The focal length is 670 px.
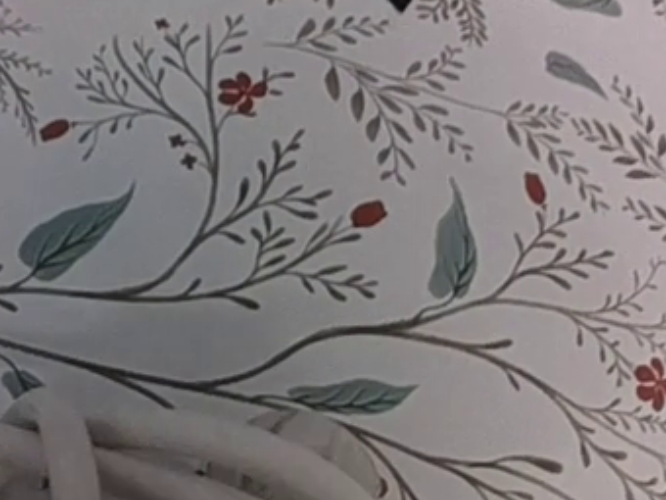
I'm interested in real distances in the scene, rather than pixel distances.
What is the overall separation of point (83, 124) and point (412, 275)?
0.308 ft

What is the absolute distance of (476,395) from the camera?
0.159 metres

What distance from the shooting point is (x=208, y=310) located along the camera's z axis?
15.4 centimetres

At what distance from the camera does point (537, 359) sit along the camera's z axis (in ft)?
0.541

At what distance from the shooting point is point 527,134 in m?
0.190

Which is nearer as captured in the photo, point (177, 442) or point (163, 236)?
point (177, 442)

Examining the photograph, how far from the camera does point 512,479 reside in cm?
15.3

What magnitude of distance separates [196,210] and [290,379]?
0.156 ft

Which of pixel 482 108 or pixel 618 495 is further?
pixel 482 108

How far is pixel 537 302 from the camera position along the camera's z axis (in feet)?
0.560

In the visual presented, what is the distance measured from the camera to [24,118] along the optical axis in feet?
0.535

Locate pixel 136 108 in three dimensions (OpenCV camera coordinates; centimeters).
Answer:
(-5.2, -3.8, 17.0)

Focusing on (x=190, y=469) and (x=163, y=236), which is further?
(x=163, y=236)

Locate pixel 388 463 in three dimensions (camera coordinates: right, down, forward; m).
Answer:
(0.014, 0.049, 0.149)

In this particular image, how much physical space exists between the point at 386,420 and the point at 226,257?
0.179ft

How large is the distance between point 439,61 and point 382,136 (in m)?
0.034

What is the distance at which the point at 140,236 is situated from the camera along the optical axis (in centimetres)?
15.7
